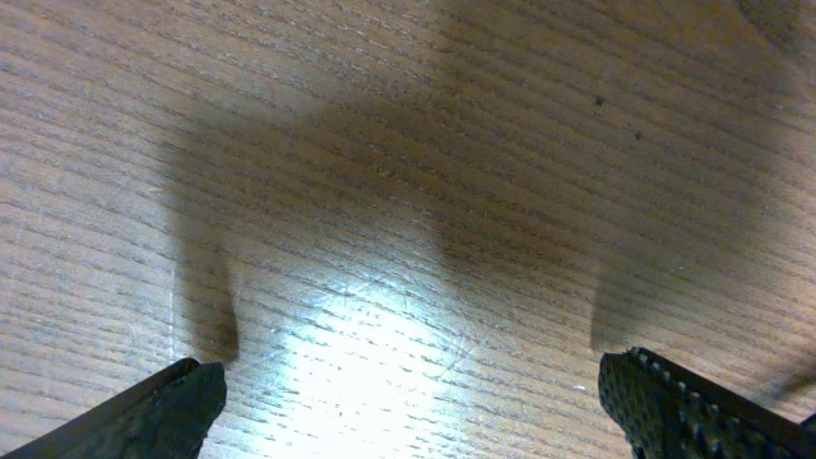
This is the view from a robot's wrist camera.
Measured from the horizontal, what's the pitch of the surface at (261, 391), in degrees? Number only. 0
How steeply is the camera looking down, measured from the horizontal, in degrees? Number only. 73
